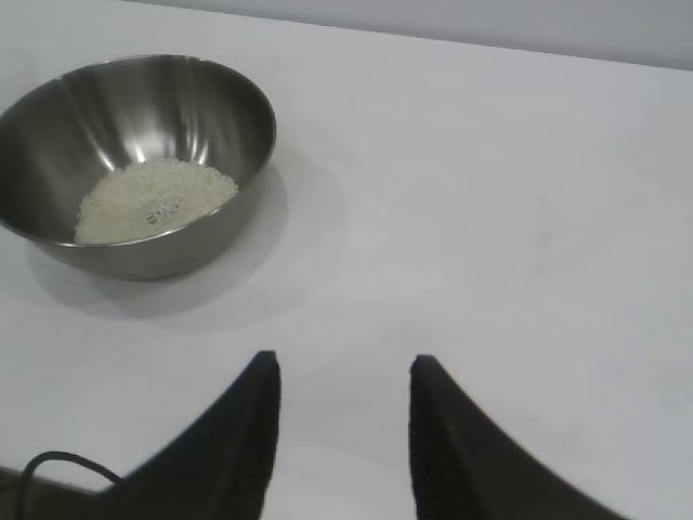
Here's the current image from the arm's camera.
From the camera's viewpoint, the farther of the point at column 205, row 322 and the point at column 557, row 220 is the point at column 557, row 220.
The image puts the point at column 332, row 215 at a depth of 17.9in.
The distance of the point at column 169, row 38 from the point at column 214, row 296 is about 15.1in.
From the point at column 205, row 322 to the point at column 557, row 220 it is 11.2in.
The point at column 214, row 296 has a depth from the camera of 15.8in.
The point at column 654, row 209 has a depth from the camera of 18.1in.
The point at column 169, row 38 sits 25.4in from the camera.
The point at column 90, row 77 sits 18.4in from the camera.
